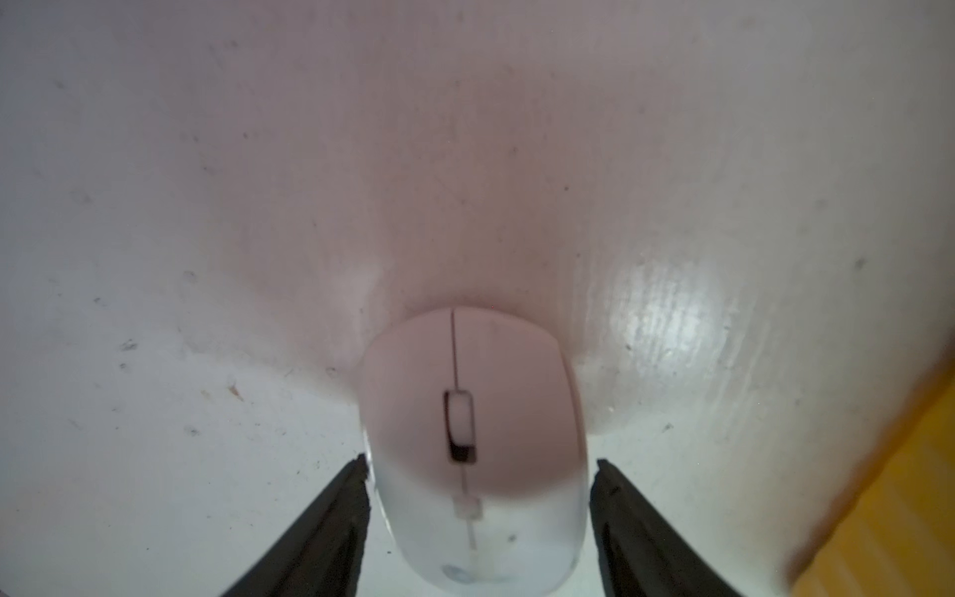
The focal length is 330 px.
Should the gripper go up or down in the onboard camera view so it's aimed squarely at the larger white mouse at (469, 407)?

Up

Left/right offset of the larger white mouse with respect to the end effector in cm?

0.2 centimeters to the left

